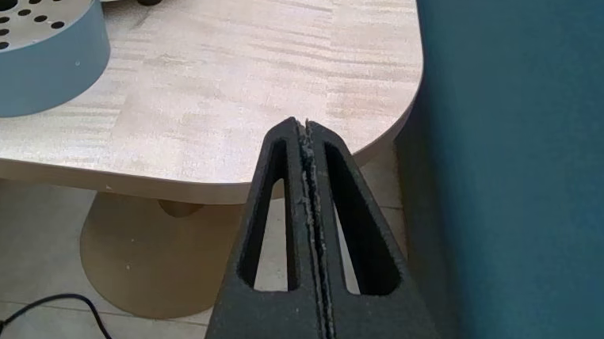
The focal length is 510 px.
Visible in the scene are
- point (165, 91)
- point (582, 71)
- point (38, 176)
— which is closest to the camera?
point (38, 176)

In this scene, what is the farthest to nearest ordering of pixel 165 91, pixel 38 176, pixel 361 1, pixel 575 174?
pixel 575 174 > pixel 361 1 > pixel 165 91 > pixel 38 176

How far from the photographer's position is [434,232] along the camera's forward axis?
2.365 ft

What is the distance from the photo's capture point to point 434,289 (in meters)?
0.706

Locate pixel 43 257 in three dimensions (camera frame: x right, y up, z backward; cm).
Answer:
(-51.9, -17.8, -98.1)

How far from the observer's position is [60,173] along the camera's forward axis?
28.6 centimetres

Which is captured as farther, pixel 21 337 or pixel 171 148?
pixel 21 337

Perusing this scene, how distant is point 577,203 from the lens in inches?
26.51

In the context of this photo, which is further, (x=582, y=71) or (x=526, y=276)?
(x=582, y=71)

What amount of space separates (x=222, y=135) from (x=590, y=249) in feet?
1.695

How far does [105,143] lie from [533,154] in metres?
0.604

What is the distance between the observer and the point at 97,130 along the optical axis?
30.5 centimetres

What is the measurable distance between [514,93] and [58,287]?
0.875 meters

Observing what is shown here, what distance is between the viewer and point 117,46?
0.358m

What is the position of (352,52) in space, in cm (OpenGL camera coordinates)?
(3.5, 8.5, -37.4)

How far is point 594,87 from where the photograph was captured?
0.822m

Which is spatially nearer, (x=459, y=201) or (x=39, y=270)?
(x=459, y=201)

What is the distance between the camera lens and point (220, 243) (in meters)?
1.046

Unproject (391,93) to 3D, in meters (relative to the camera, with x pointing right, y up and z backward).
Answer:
(0.060, 0.052, -0.351)

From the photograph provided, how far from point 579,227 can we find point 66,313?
847 millimetres

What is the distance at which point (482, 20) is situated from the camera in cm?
91.6

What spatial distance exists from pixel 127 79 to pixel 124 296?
2.384ft

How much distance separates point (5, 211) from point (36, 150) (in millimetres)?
894
